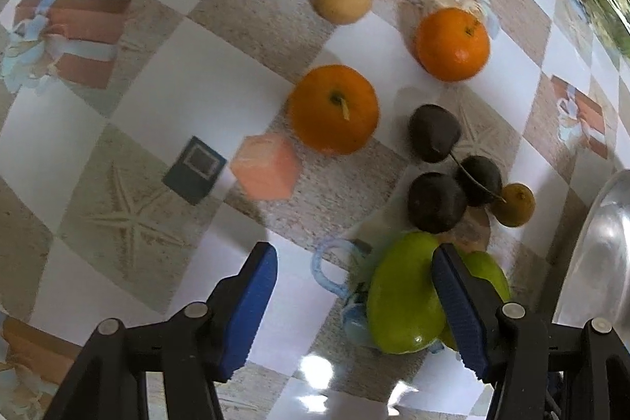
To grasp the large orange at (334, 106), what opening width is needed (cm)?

Side to side, the width of the large orange at (334, 106) is about 3.6 centimetres.

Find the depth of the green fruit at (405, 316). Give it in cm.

Relative to the camera, the green fruit at (405, 316) sits at a depth of 11.7 centimetres.

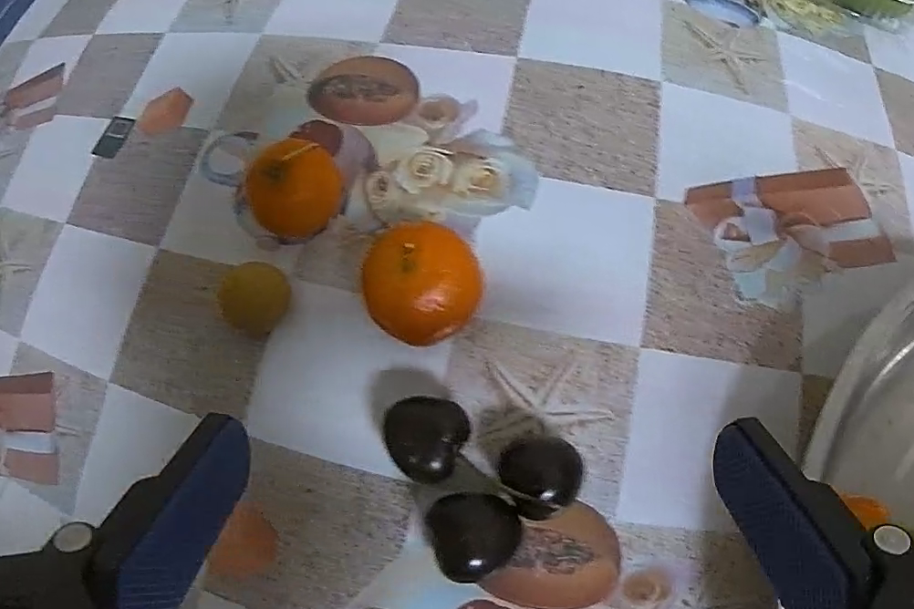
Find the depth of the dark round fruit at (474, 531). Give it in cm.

Relative to the camera, the dark round fruit at (474, 531) sits at a depth of 14.9 centimetres.

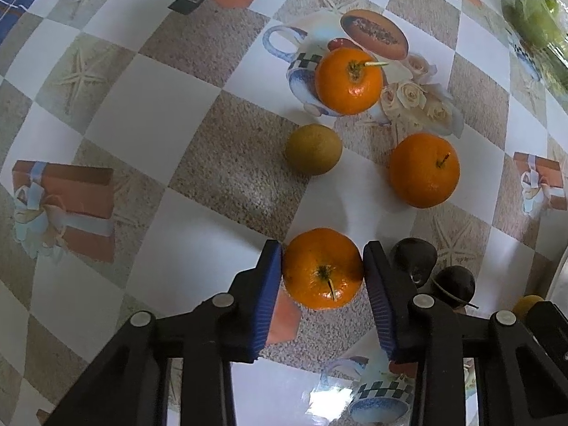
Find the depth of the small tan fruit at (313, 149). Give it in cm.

Relative to the camera, the small tan fruit at (313, 149) sits at a depth of 13.1 centimetres.

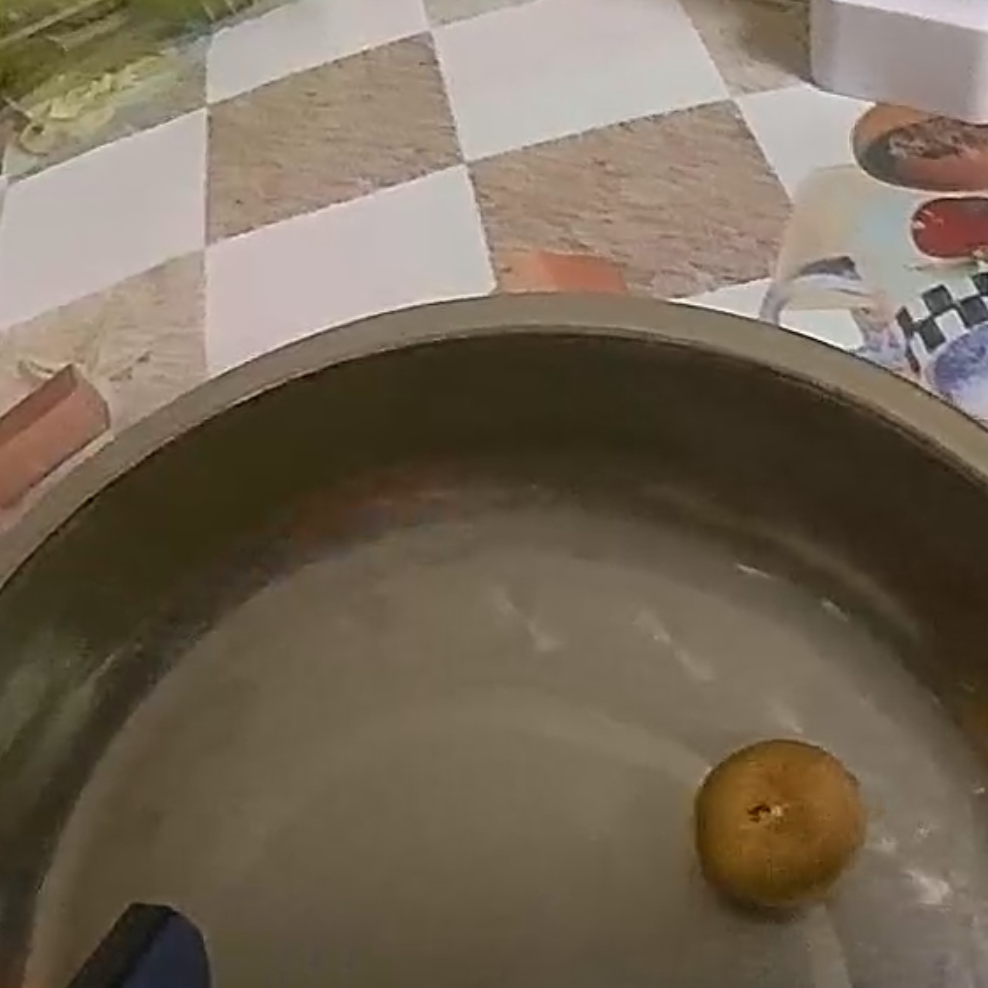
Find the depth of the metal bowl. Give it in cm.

Relative to the camera, the metal bowl sits at a depth of 18.8 centimetres.

